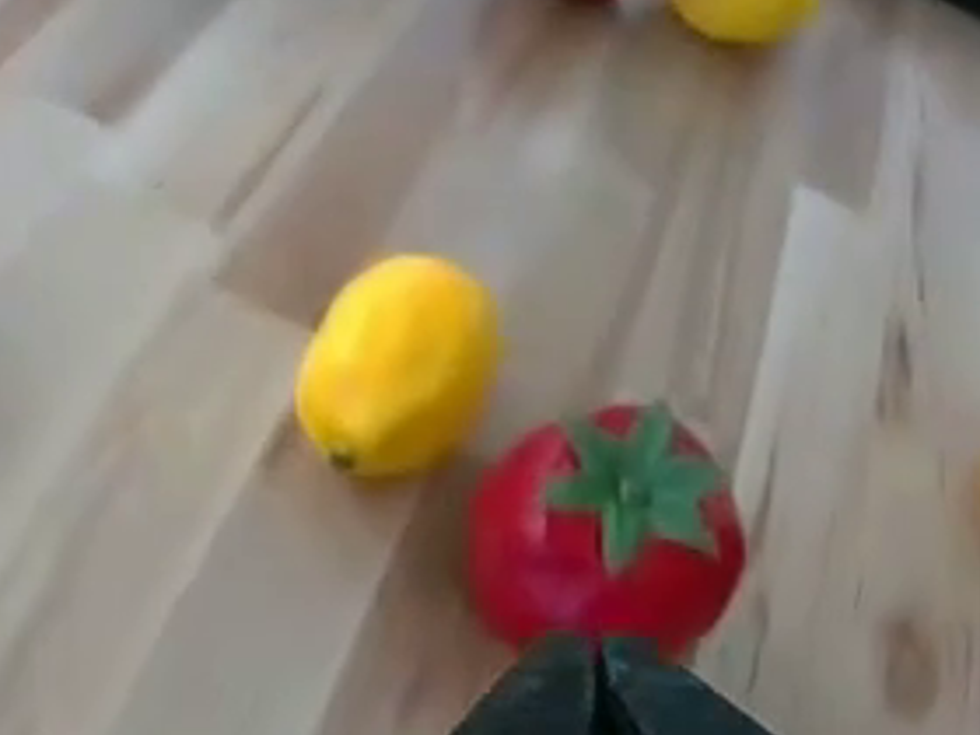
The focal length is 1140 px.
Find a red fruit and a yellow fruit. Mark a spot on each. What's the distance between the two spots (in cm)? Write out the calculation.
Red fruit: pixel (603, 519), depth: about 25.3 cm
Yellow fruit: pixel (400, 358), depth: about 28.4 cm
Offset across the image: about 6.2 cm
Depth offset = 28.4 - 25.3 = 3.1 cm
Total distance = sqrt(offset across the image^2 + depth offset^2) = sqrt(6.2^2 + 3.1^2) = 6.9 cm
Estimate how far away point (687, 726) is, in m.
0.082
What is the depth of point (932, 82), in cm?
52.5
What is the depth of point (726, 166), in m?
0.443
